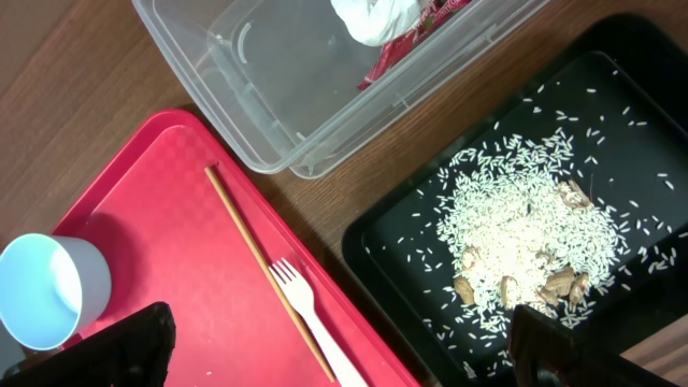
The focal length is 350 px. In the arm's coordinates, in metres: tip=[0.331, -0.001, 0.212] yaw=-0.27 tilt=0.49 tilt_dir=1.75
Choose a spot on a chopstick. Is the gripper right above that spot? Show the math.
Chopstick: at (253, 246)
Going straight down, the gripper lands at: (398, 233)
Gap right in the image ≈ -0.141 m
Gap up in the image ≈ -0.017 m
Image right, in the arm's axes = (cos(yaw), sin(yaw)) = (cos(-0.27), sin(-0.27)) = (0.964, -0.267)
Image up, in the arm's axes = (-sin(yaw), cos(yaw)) = (0.267, 0.964)
Move = gap right * image right + gap up * image up = -0.141 * (0.964, -0.267) + (-0.017) * (0.267, 0.964) = (-0.140, 0.021) m
Target = tip + move = (0.331, -0.001) + (-0.140, 0.021) = (0.191, 0.020) m
Distance to move = sqrt((-0.140)^2 + 0.021^2) = 0.142 m
Lined up (within 0.02 m)? 0.142 >= 0.02, so no
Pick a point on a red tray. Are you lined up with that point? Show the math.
Red tray: at (162, 216)
Going straight down, the gripper lands at: (398, 233)
Gap right in the image ≈ -0.253 m
Gap up in the image ≈ 0.010 m
Image right, in the arm's axes = (cos(yaw), sin(yaw)) = (cos(-0.27), sin(-0.27)) = (0.964, -0.267)
Image up, in the arm's axes = (-sin(yaw), cos(yaw)) = (0.267, 0.964)
Move = gap right * image right + gap up * image up = -0.253 * (0.964, -0.267) + 0.010 * (0.267, 0.964) = (-0.241, 0.077) m
Target = tip + move = (0.331, -0.001) + (-0.241, 0.077) = (0.090, 0.076) m
Distance to move = sqrt((-0.241)^2 + 0.077^2) = 0.253 m
Lined up (within 0.02 m)? 0.253 >= 0.02, so no
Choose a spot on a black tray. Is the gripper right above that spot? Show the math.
Black tray: at (645, 119)
Going straight down, the gripper lands at: (398, 233)
Gap right in the image ≈ 0.188 m
Gap up in the image ≈ 0.093 m
Image right, in the arm's axes = (cos(yaw), sin(yaw)) = (cos(-0.27), sin(-0.27)) = (0.964, -0.267)
Image up, in the arm's axes = (-sin(yaw), cos(yaw)) = (0.267, 0.964)
Move = gap right * image right + gap up * image up = 0.188 * (0.964, -0.267) + 0.093 * (0.267, 0.964) = (0.206, 0.039) m
Target = tip + move = (0.331, -0.001) + (0.206, 0.039) = (0.537, 0.038) m
Distance to move = sqrt(0.206^2 + 0.039^2) = 0.210 m
Lined up (within 0.02 m)? 0.210 >= 0.02, so no
